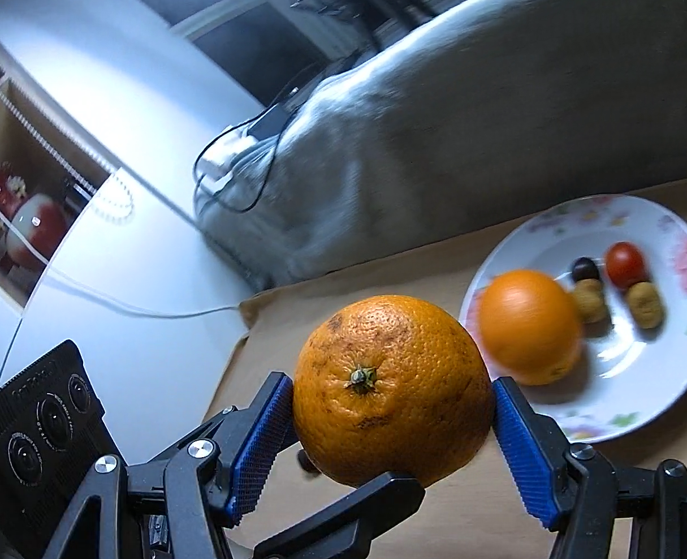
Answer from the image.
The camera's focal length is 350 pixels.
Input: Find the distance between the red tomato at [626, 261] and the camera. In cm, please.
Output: I'd say 16.0 centimeters.
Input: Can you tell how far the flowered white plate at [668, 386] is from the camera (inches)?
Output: The camera is 4.3 inches from the flowered white plate at [668, 386].
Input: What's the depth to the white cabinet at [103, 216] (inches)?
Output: Its depth is about 19.2 inches.
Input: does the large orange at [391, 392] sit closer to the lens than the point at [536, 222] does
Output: yes
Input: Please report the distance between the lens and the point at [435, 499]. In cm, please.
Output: Close to 19.7 centimeters.
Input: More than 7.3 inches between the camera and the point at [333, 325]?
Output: no
